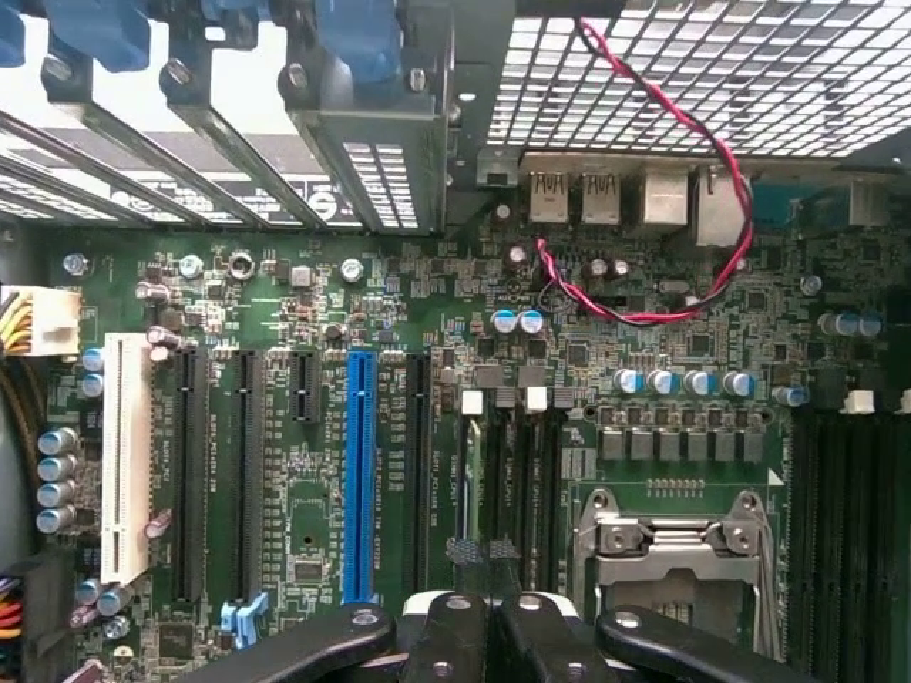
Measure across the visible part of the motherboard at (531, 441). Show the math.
True size ≈ 28.3 cm
Opposite edges: (83, 449), (852, 436)
Size in the image = √((852 − 83)² + (449 − 436)²) = 769 px
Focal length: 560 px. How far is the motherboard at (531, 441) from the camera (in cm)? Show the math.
Distance from the camera = focal length × true size ÷ size in the image = 560 × 28.3 ÷ 769 = 20.6 cm
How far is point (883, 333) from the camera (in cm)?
21.1
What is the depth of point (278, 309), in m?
0.20
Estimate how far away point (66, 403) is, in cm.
20.3
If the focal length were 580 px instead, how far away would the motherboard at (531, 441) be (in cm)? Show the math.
Distance from the camera = focal length × true size ÷ size in the image = 580 × 28.3 ÷ 769 = 21.3 cm
